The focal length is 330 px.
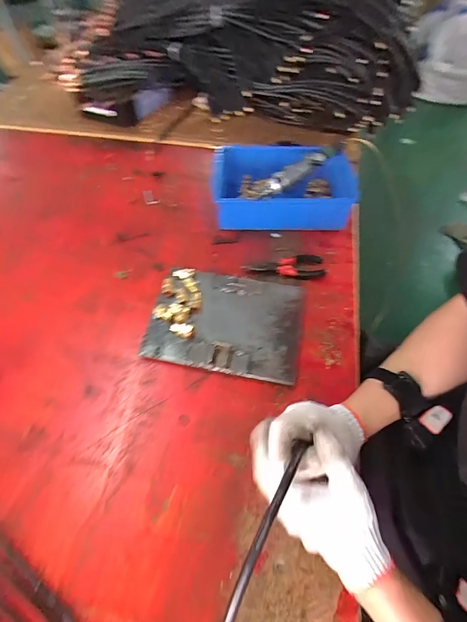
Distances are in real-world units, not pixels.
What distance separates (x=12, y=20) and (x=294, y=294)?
104.21 inches

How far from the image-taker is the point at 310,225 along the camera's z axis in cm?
70.0

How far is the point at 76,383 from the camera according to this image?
0.52 m

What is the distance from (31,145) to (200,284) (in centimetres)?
75.8

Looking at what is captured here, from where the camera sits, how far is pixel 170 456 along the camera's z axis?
0.46 metres

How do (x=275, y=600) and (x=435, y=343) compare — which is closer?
(x=275, y=600)

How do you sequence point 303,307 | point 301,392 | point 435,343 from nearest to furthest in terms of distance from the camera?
point 435,343 < point 301,392 < point 303,307

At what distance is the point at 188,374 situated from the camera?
52.3 cm

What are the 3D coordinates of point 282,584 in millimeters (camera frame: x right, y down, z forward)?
(57, 317, 380)

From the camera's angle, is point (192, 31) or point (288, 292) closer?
point (288, 292)

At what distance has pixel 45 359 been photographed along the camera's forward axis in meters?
0.54

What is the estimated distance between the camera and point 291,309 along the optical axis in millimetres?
579

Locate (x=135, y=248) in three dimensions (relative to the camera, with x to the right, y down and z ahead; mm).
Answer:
(-208, -133, 694)

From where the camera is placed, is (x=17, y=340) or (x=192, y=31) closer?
(x=17, y=340)

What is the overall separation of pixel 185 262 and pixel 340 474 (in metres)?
0.47

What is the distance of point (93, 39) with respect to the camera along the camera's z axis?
1106 mm

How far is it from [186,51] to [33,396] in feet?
3.49

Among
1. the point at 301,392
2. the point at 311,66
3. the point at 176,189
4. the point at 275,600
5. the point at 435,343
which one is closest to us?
the point at 275,600

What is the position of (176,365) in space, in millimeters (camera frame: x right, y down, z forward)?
(-91, 89, 529)

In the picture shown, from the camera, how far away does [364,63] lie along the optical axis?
0.89 metres

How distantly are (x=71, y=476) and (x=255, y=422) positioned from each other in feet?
0.86

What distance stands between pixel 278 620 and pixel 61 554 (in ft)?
0.86

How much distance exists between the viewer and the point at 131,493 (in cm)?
43.2
